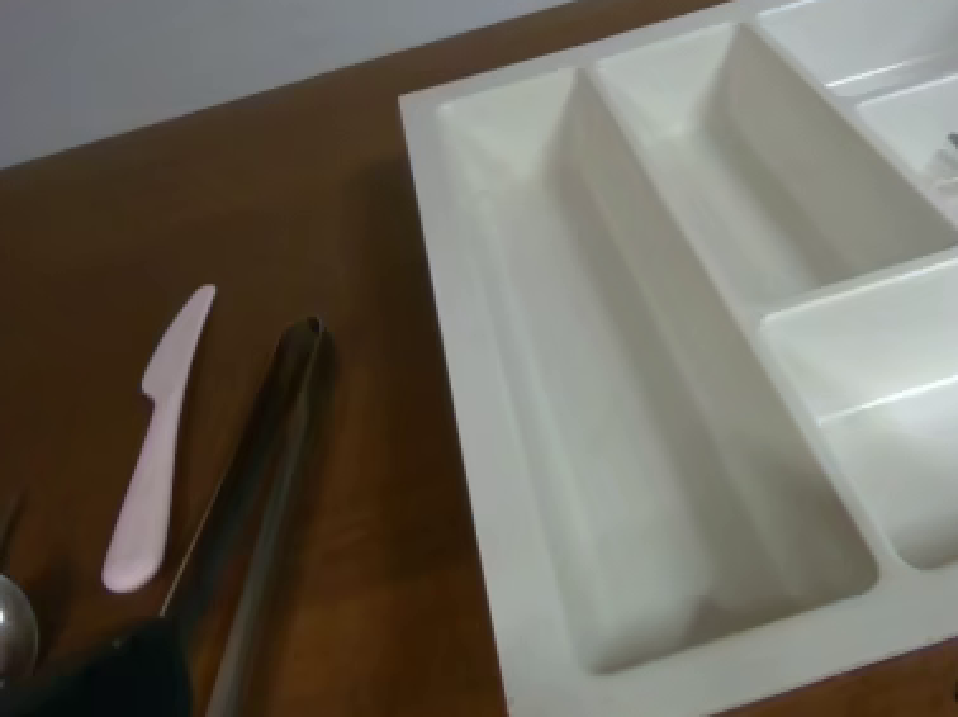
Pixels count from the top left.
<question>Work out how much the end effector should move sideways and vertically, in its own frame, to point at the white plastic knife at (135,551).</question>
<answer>Left: 15.9 cm, down: 11.6 cm.</answer>
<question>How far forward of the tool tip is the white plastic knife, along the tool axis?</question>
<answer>16.2 cm.</answer>
